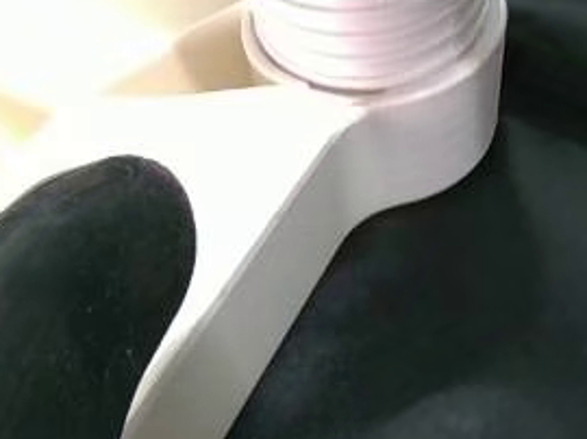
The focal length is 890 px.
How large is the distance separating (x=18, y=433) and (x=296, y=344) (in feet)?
0.561

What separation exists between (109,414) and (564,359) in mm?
161

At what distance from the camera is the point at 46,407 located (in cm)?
7.1

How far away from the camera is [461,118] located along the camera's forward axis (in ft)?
0.741

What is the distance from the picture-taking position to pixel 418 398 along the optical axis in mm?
222

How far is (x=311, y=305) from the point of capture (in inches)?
9.49

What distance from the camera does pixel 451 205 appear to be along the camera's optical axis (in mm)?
252

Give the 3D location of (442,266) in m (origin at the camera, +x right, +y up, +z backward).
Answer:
(0.042, -0.013, -0.242)

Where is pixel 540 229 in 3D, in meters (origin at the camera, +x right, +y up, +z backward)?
(0.070, -0.003, -0.244)

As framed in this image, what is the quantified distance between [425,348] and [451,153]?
52 mm

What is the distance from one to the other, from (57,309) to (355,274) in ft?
0.572

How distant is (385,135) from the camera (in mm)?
220

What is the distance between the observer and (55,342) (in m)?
0.073

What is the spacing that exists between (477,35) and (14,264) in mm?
164

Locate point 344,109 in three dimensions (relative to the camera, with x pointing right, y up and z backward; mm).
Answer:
(13, 27, -212)

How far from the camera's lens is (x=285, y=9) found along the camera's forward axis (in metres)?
0.202

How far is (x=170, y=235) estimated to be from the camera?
0.318ft
